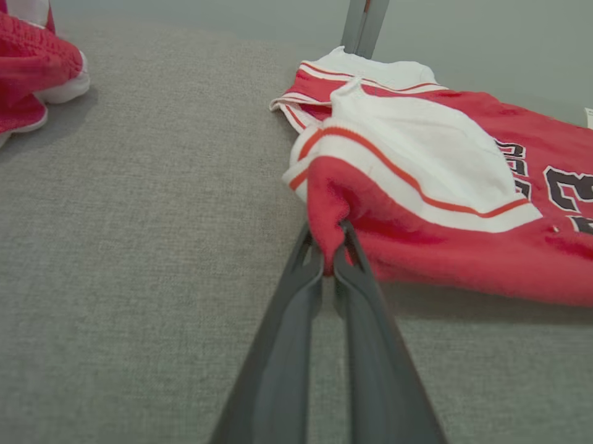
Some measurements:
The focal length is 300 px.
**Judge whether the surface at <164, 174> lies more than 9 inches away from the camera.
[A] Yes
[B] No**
[B]

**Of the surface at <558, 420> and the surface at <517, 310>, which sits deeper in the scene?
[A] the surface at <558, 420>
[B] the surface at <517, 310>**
[B]

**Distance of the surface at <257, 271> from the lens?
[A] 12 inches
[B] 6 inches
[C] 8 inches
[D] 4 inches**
[B]

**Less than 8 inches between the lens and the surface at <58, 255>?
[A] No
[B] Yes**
[B]

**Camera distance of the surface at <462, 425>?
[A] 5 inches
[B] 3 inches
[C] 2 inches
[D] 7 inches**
[A]

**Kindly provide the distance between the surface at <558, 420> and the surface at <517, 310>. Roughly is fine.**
2 inches

